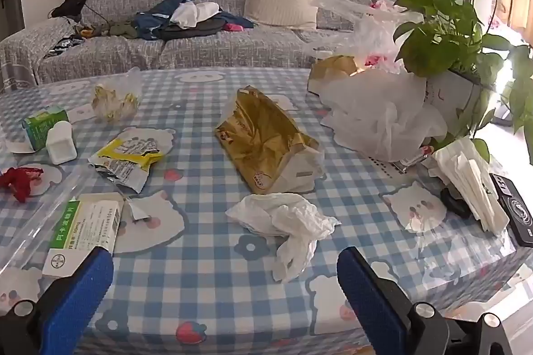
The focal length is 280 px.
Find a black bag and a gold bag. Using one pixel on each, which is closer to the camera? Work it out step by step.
Black bag: at (209, 27), depth ≈ 118.5 cm
Gold bag: at (264, 124), depth ≈ 35.7 cm
Compare the depths: 35.7 < 118.5
Closer: gold bag
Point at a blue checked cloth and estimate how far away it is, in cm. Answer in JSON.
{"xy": [194, 296], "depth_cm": 21.7}
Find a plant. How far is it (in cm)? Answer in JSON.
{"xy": [450, 39], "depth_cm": 26.9}
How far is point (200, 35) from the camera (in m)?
1.14
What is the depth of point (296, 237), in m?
0.23
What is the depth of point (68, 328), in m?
0.07
